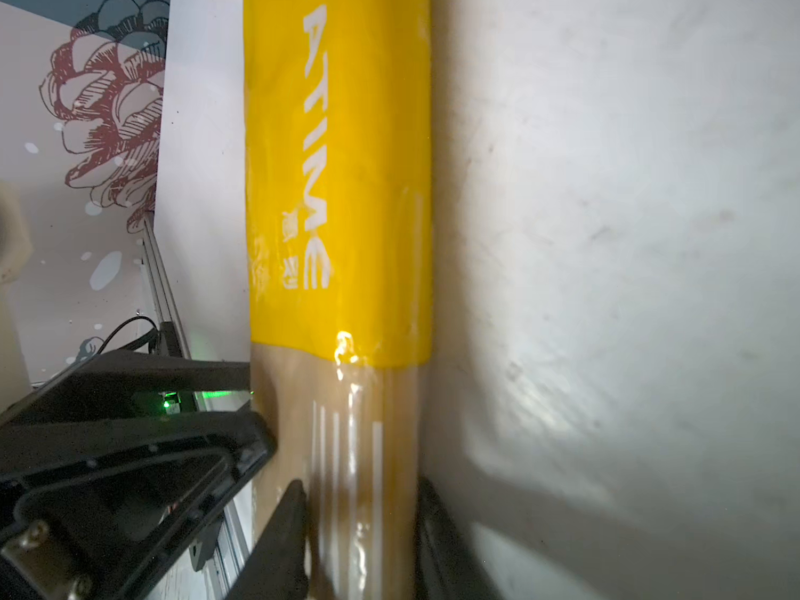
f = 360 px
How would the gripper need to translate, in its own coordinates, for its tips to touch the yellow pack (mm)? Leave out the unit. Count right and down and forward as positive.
(-4, -100, 35)
